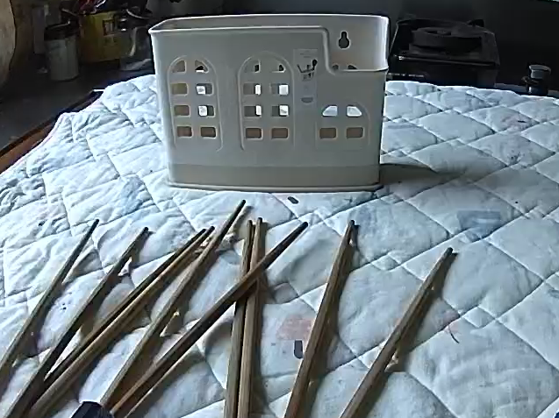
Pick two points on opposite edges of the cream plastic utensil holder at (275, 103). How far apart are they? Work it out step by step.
Real size: about 18.4 cm
Edges: (161, 103), (383, 103)
Size in the image = 383 - 161 = 222 px
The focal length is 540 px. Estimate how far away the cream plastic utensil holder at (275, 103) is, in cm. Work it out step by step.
Distance = focal length * real size / size in the image = 540 * 18.4 / 222 = 44.8 cm
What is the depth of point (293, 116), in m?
0.427
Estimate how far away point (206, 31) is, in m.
0.385
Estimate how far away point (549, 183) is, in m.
0.484
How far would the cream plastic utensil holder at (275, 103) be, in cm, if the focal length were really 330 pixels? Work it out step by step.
Distance = focal length * real size / size in the image = 330 * 18.4 / 222 = 27.4 cm
